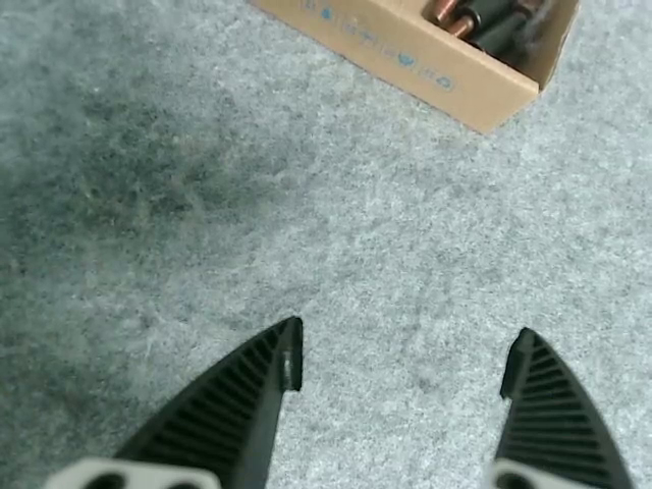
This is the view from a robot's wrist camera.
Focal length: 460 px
What's the distance to the point at 462,123 from the camera position (cm)? No need to be exact.
Estimated at 25 cm.

Estimate the camera's range to the point at 248,41. (Unit: cm) No need to be exact.
Its depth is about 24 cm.

the point at 68,163 further than 9 cm from cam
Return a boolean.
True

Report the depth value at the point at 185,51. (Unit: cm) No need to be exact.
23 cm, roughly.

What's the distance from my viewpoint to the point at 529,29 (cm)? No need to be exact.
Depth: 25 cm.

Where along the depth axis is the point at 479,219, counting from the camera (cm)? No need to be exact.
Around 25 cm.

